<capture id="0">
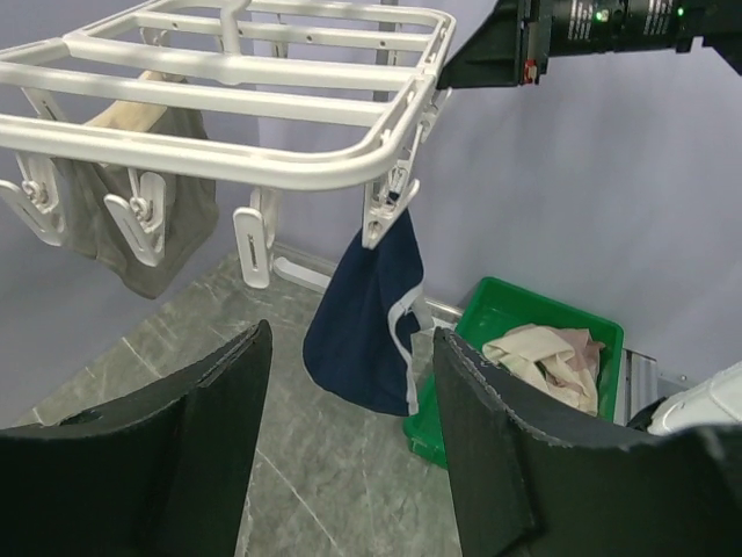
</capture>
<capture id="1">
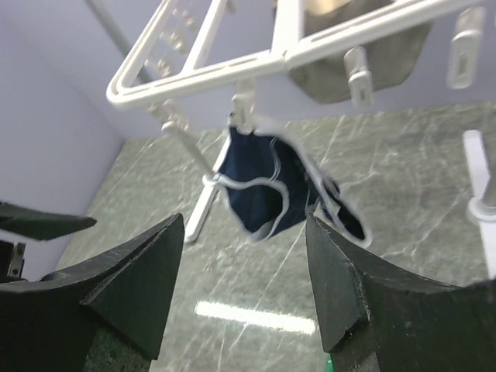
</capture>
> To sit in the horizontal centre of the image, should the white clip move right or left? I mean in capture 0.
Right
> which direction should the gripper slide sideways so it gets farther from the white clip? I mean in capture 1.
Left
